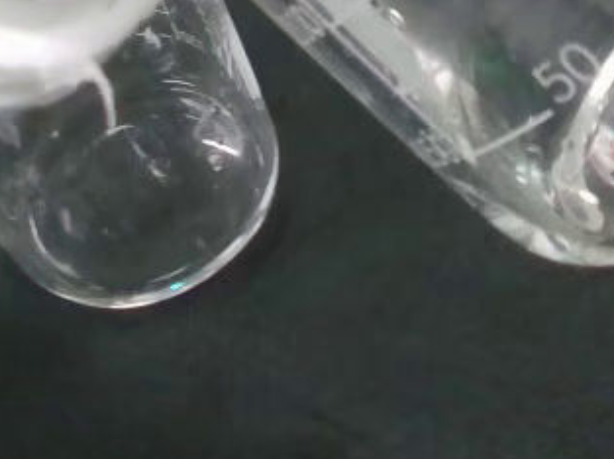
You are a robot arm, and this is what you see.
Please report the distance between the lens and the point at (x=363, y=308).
24.0 centimeters.
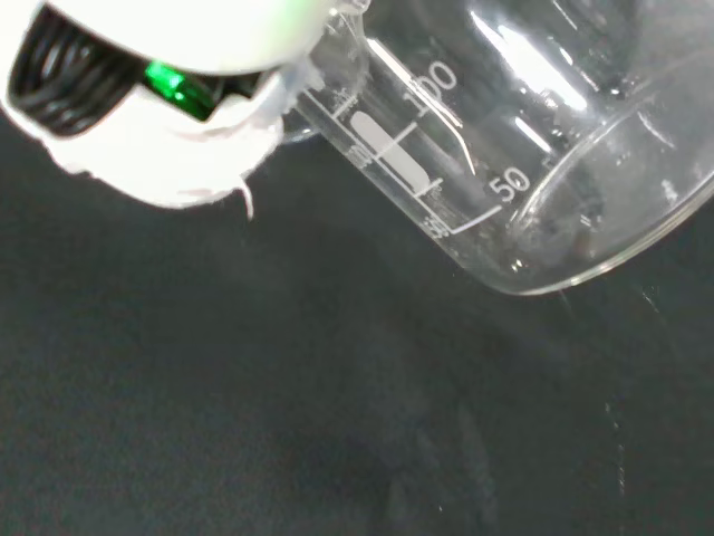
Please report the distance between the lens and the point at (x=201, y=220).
27.4 centimeters.
